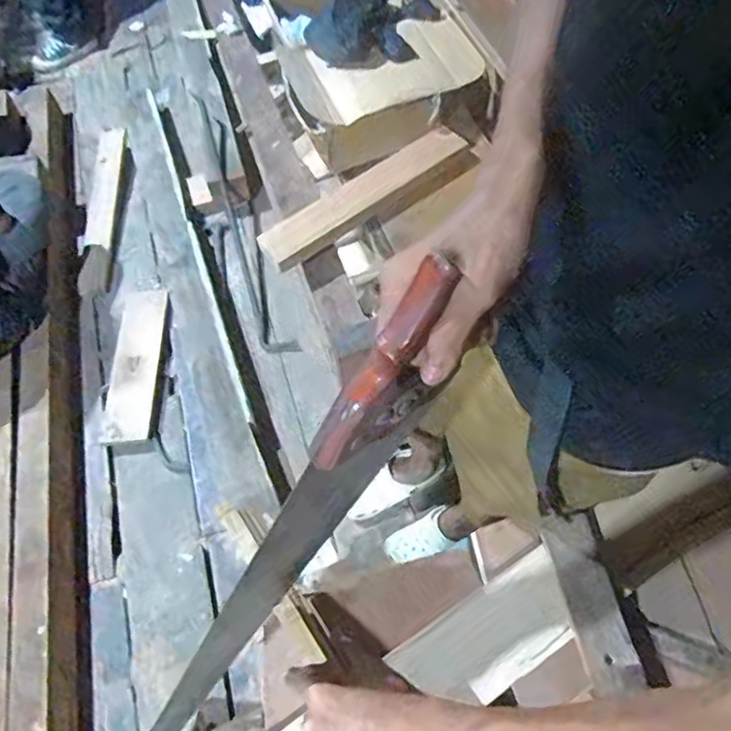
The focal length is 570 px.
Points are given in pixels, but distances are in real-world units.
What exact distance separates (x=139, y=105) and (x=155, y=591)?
163.6cm

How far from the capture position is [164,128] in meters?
1.93

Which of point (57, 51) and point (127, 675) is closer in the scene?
point (127, 675)

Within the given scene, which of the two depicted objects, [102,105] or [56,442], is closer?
[56,442]

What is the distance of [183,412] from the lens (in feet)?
4.81

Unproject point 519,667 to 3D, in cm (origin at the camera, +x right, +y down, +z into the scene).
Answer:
(14.7, 28.8, 54.0)

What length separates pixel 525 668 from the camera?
540 millimetres

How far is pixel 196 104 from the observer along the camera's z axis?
1.87 metres

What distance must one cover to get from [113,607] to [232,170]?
126.9 cm

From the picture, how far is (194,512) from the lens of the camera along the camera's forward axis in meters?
1.37

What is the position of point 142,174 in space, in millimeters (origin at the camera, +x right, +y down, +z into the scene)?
(-727, -624, 1848)

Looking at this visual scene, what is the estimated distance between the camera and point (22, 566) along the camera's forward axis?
117.5 centimetres

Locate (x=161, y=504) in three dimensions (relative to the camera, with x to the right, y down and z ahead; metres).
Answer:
(-0.491, 0.334, 1.360)

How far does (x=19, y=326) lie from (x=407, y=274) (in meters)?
1.41

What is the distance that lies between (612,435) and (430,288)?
213mm

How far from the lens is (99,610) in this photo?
1217 mm

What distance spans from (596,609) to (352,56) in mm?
1092

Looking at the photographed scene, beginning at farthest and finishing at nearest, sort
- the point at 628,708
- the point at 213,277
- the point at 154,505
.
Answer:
1. the point at 213,277
2. the point at 154,505
3. the point at 628,708

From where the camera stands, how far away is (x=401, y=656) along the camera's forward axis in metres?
0.55

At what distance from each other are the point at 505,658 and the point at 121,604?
0.98 m

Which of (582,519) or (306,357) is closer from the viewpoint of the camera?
(582,519)

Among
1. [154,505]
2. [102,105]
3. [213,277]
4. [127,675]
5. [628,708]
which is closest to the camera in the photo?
[628,708]

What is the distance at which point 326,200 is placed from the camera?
1073 millimetres
